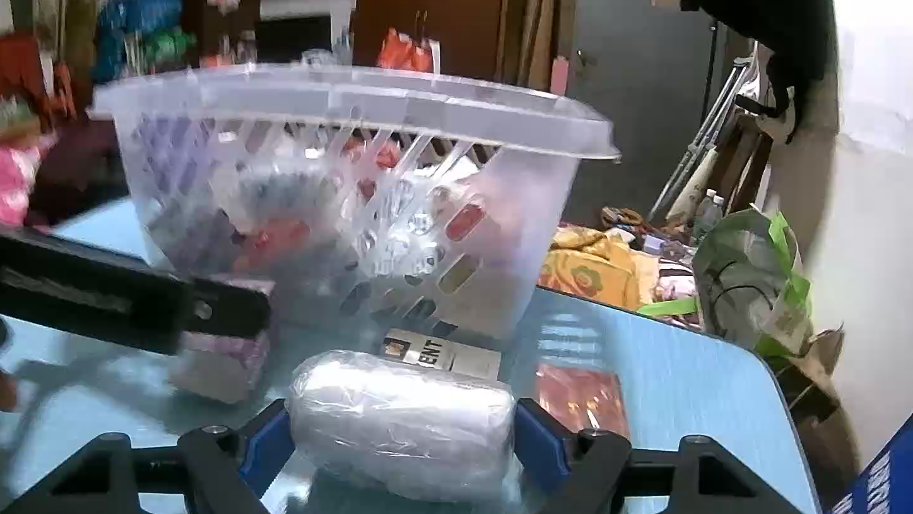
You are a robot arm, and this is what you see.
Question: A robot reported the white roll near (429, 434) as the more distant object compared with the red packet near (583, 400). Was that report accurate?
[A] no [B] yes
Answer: A

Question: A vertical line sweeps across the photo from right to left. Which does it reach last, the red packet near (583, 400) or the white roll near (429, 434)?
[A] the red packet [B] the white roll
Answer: B

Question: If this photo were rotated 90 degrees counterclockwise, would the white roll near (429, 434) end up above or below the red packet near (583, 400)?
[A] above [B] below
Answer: B

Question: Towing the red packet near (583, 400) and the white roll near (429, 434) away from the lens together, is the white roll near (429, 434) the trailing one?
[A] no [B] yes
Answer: B

